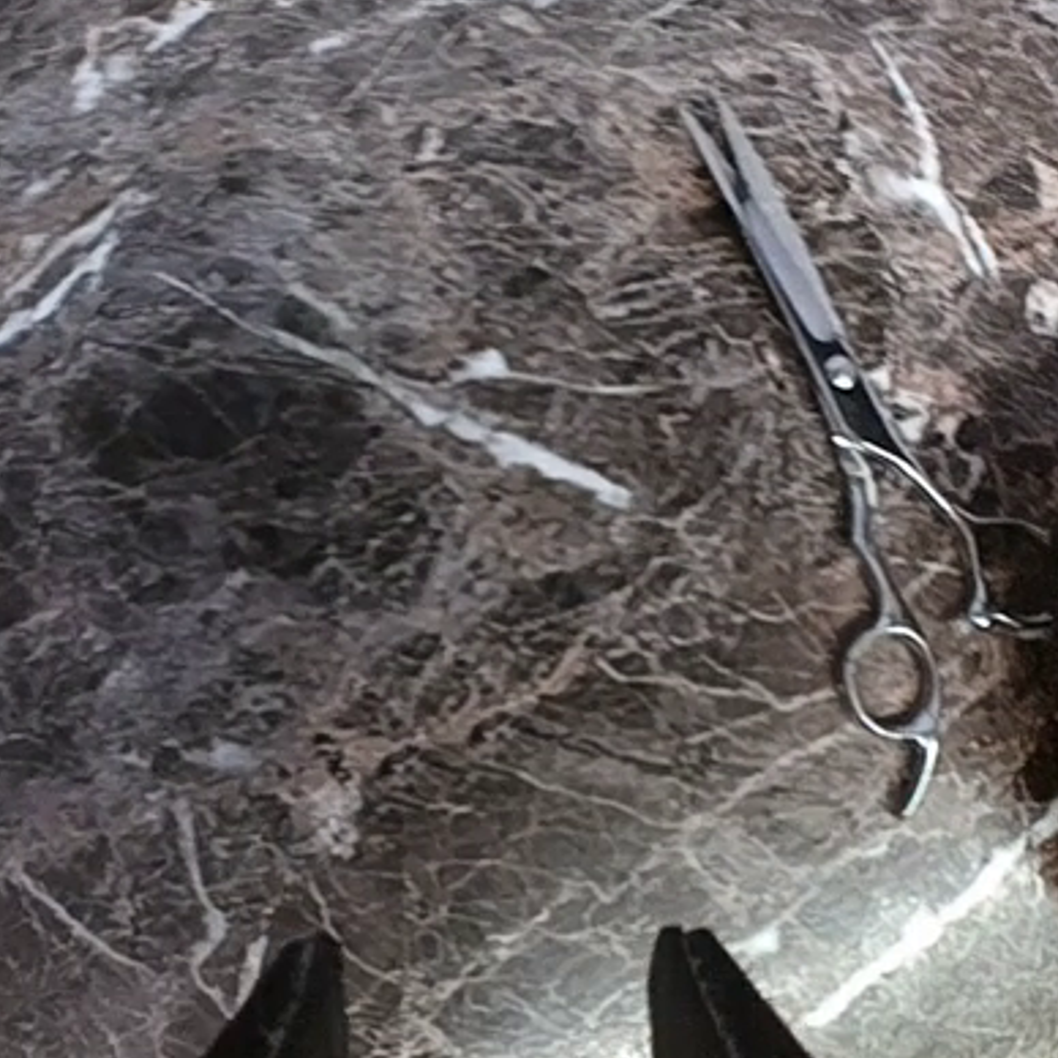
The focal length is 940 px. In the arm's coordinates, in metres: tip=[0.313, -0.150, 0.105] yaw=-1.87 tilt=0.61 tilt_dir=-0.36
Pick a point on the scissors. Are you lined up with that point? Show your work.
Scissors: at (868, 443)
Spot straight below the gripper: (480, 831)
Gap right in the image ≈ 0.089 m
Gap up in the image ≈ 0.080 m
Image right, in the arm's axes = (cos(yaw), sin(yaw)) = (cos(-1.87), sin(-1.87)) = (-0.295, -0.956)
Image up, in the arm's axes = (-sin(yaw), cos(yaw)) = (0.956, -0.295)
Move = gap right × image right + gap up × image up = 0.089 × (-0.295, -0.956) + 0.080 × (0.956, -0.295) = (0.050, -0.109) m
New position = tip + move = (0.313, -0.150) + (0.050, -0.109) = (0.363, -0.259) m
Distance to move = √(0.050² + (-0.109)²) = 0.120 m
Lined up (within 0.02 m)? 0.120 ≥ 0.02, so no
